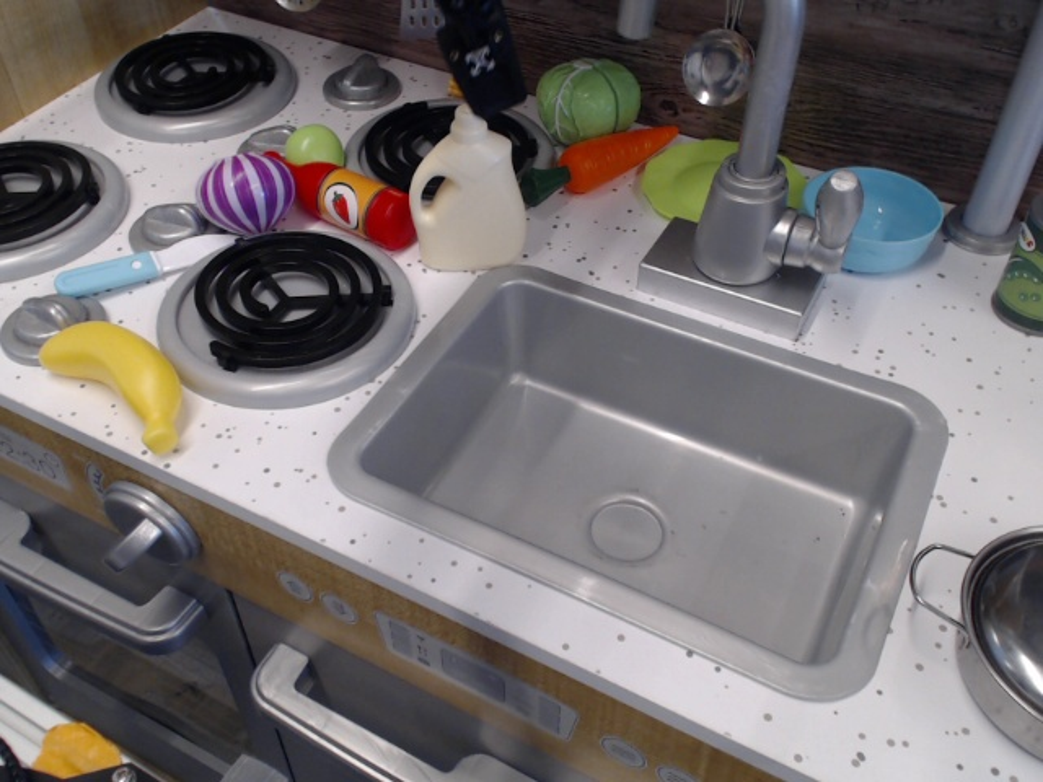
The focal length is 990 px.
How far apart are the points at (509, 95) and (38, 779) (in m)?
0.323
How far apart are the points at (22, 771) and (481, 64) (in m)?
0.302
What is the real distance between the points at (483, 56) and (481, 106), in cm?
3.9
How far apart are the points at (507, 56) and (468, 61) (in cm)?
2.0
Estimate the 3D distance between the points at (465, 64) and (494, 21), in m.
0.022
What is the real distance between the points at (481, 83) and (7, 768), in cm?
31.7
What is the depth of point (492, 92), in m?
0.443
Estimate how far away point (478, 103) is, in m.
0.443
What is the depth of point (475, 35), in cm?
40.4
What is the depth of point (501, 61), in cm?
42.1
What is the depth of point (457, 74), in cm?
42.3
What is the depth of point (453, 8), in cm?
39.2
